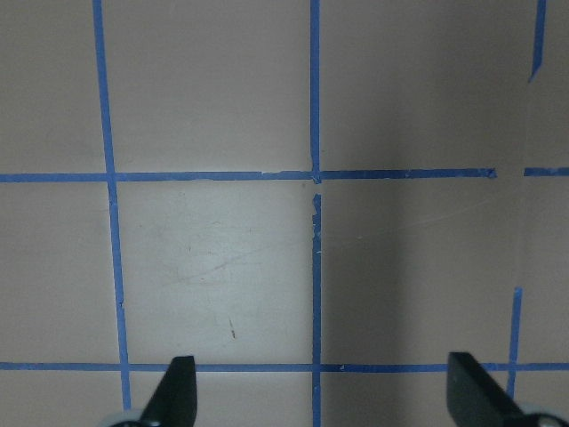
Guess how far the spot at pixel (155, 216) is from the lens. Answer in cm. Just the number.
48.8
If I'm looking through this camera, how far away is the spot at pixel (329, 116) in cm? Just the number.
46.5
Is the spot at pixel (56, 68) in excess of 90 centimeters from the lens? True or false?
False.
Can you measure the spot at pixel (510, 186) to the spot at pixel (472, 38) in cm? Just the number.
17.0
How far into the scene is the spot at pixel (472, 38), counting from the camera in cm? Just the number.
44.7
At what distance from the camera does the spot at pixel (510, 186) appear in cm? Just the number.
47.1
